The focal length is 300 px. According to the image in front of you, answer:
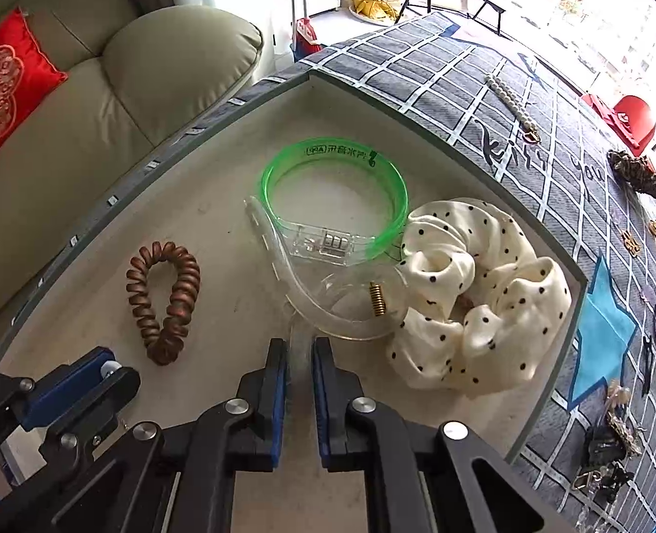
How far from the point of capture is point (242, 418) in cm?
7.1

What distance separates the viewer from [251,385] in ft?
0.289

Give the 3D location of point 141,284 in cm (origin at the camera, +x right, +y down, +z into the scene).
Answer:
(-8.6, 0.8, 12.0)

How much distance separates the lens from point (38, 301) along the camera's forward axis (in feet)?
0.321

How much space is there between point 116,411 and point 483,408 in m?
0.171

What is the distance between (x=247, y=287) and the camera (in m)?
0.137

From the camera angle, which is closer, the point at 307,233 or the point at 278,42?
the point at 307,233

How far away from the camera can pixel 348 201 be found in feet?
0.518

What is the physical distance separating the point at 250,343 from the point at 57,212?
40.8 cm

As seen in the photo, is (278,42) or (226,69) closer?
(226,69)

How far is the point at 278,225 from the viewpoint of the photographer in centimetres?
13.4

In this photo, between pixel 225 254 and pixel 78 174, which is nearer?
pixel 225 254

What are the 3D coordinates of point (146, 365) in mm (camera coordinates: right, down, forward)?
(-85, 47, 119)

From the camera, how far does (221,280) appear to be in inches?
5.40

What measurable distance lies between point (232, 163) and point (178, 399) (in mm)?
127

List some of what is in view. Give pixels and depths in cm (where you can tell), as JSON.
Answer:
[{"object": "green bangle", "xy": [334, 183]}, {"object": "pearl strand", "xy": [510, 103]}, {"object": "white polka-dot scrunchie", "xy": [480, 291], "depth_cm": 11.7}, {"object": "grey checked cloth", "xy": [476, 86], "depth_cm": 23.3}, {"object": "leopard scrunchie", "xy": [639, 174]}]

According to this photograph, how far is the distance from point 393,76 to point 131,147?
1.133 feet

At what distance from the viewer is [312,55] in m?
0.226
